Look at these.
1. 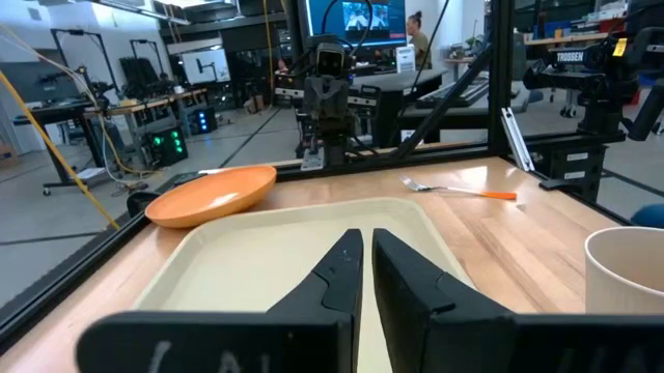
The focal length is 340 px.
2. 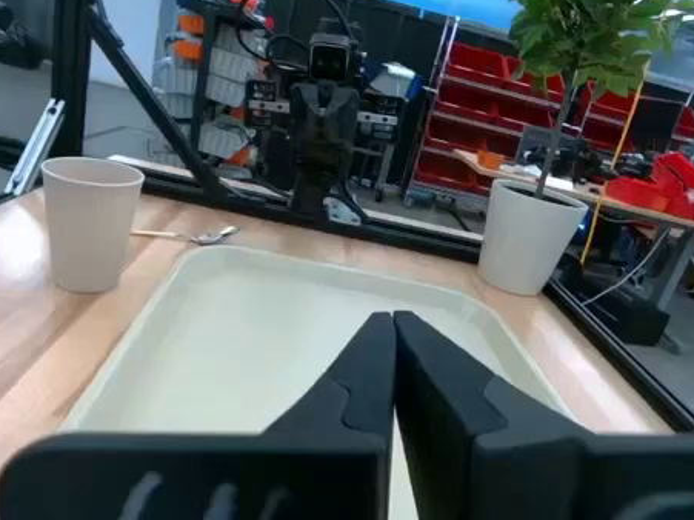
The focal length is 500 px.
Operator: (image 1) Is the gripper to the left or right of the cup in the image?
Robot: left
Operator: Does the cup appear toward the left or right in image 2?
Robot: left
